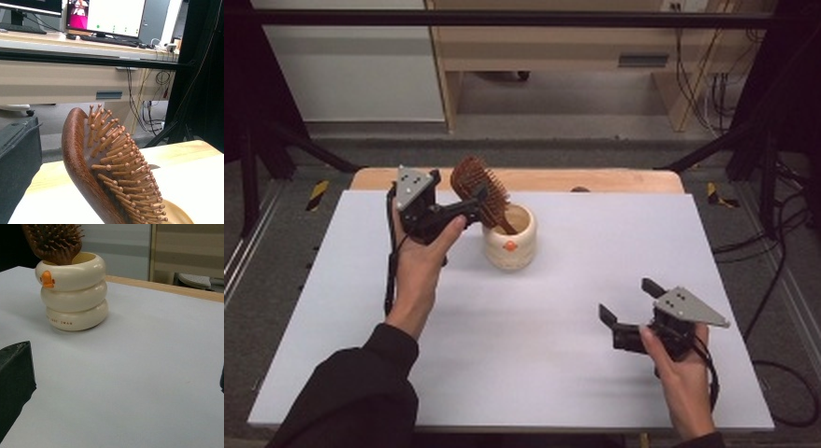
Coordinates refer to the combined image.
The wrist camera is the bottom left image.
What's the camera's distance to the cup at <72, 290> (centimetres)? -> 27.4
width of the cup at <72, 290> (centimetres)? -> 9.7
